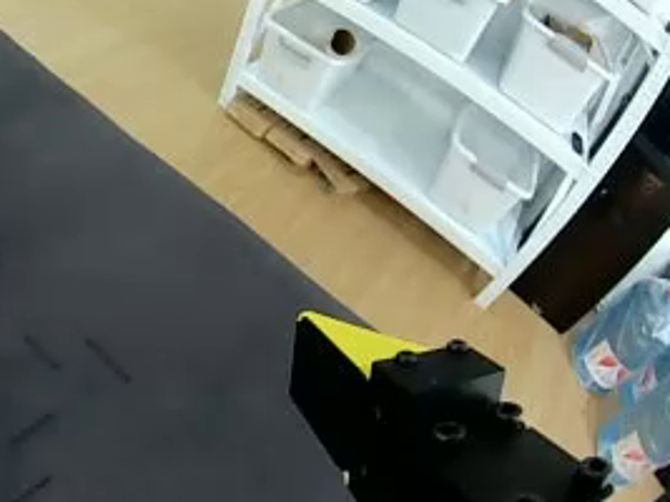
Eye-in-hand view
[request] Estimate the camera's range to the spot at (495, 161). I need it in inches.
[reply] 61.3 inches.
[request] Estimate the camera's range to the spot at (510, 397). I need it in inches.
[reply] 59.7 inches.
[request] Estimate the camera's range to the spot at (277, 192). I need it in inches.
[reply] 63.6 inches.
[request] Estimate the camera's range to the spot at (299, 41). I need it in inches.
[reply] 58.8 inches.
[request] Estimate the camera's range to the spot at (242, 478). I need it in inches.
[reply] 13.6 inches.
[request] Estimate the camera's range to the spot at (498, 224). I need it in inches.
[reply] 66.9 inches.
